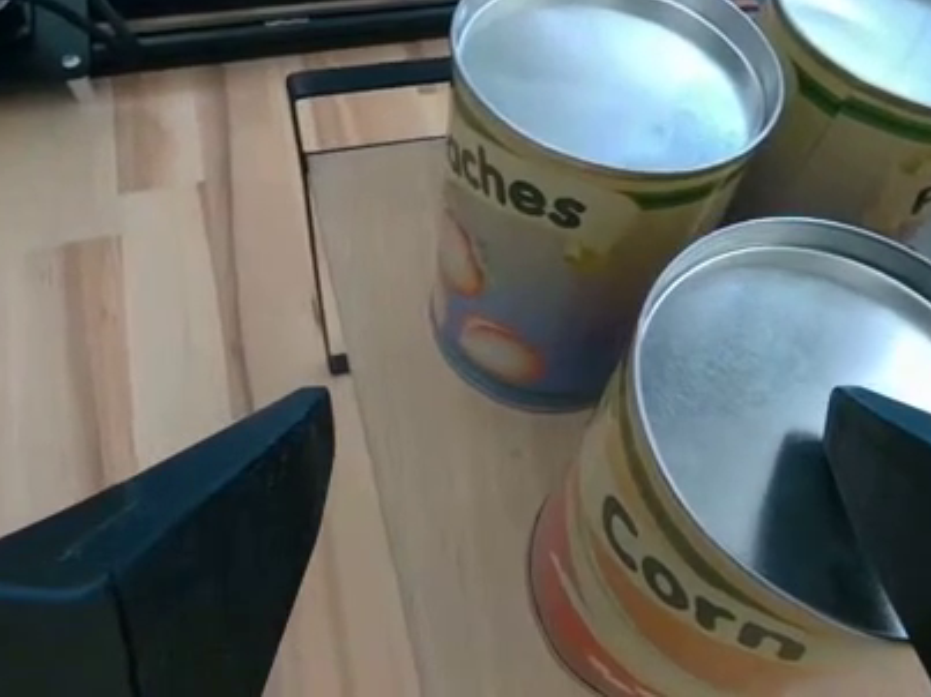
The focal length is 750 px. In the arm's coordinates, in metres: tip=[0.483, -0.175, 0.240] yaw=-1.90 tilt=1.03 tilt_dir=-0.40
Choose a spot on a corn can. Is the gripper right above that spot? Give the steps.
Corn can: at (781, 469)
Where the gripper would land: (587, 435)
Gap right in the picture ≈ 0.023 m
Gap up in the picture ≈ -0.010 m
Picture right, in the arm's axes = (cos(yaw), sin(yaw)) = (cos(-1.90), sin(-1.90)) = (-0.323, -0.946)
Picture up, in the arm's axes = (-sin(yaw), cos(yaw)) = (0.946, -0.323)
Move = gap right * picture right + gap up * picture up = 0.023 * (-0.323, -0.946) + (-0.010) * (0.946, -0.323) = (-0.017, -0.019) m
Target = tip + move = (0.483, -0.175) + (-0.017, -0.019) = (0.466, -0.194) m
Length of the move = sqrt((-0.017)^2 + (-0.019)^2) = 0.025 m
Lined up (within 0.02 m)? 0.025 >= 0.02, so no
